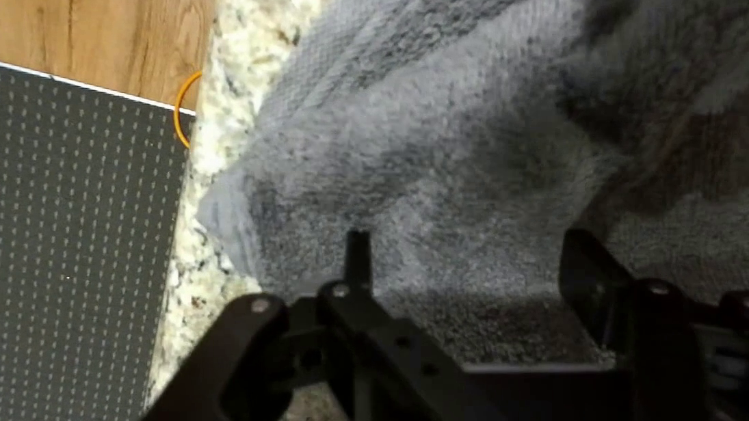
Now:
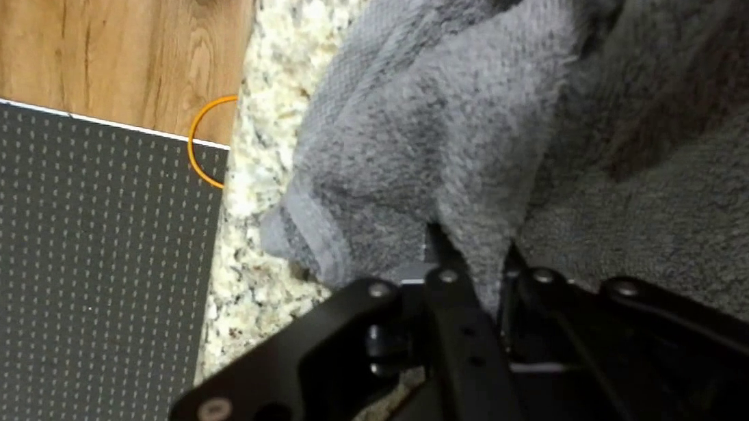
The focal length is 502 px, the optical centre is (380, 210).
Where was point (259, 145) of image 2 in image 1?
[230, 93]
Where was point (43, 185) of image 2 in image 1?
[22, 149]
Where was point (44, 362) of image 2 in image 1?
[19, 330]
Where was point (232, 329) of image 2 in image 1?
[194, 298]
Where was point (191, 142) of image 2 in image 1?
[177, 111]
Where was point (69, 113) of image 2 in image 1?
[51, 75]
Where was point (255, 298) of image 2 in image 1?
[221, 264]
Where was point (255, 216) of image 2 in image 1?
[223, 173]
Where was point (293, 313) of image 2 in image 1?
[261, 283]
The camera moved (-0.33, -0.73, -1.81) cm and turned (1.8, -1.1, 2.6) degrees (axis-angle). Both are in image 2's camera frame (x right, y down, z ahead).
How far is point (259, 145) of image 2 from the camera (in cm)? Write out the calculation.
Match in image 1: (230, 93)
Lens distortion: small
With the camera's turn undone = (230, 93) rotated by (-1.8, 1.1, -2.6) degrees = (237, 117)
Parallax in y = 117 - 145 = -28 px
Pixels from centre = 117 - 210 = -93 px
Depth = (focal length × move down - pixels from centre × move ahead) / parallax = (502 × (-0.73) - (-93) × (-1.81)) / (-28) = (-366.46 - 168.33) / (-28) = -534.79 / (-28) = 19.1 cm
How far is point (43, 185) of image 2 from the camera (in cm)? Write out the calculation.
Match in image 1: (22, 149)
Lens distortion: small
With the camera's turn undone = (22, 149) rotated by (-1.8, 1.1, -2.6) degrees = (35, 181)
Parallax in x = 35 - 43 = -8 px, too small to triangulate
Depth ≈ 101.3 cm
